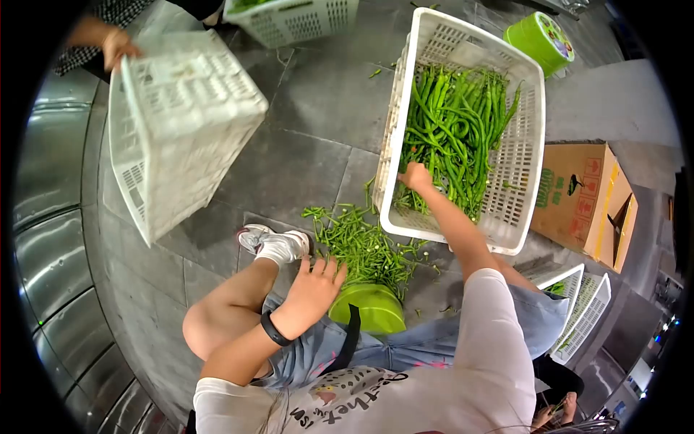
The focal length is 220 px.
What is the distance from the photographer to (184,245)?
2.450ft

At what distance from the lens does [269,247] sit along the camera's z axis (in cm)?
60.8

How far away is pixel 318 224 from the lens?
72.1 cm

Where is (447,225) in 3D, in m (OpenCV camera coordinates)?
(0.181, 0.004, 0.398)

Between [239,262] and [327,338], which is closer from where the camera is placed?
[327,338]

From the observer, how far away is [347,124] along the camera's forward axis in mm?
647

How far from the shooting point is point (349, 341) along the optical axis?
1.424 feet

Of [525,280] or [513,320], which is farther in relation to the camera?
[525,280]

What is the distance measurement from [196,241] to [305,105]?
0.669m

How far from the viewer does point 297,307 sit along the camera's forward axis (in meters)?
0.302

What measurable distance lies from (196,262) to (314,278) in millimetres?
763

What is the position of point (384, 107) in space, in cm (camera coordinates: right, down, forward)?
(10.3, -37.5, 64.2)

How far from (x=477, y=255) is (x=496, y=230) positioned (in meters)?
0.299

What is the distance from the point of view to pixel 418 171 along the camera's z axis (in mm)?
514

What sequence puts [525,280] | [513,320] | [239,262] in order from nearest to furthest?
[513,320] < [525,280] < [239,262]

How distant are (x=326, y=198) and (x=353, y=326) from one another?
399 millimetres

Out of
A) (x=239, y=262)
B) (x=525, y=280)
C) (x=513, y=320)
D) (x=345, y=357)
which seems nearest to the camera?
(x=513, y=320)

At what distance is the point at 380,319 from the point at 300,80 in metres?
0.788

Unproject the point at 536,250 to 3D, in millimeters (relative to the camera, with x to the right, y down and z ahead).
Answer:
(842, 124, 748)

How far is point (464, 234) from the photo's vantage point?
0.360m

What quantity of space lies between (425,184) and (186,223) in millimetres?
870

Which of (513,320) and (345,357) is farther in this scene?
(345,357)

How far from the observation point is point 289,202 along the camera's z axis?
0.703m
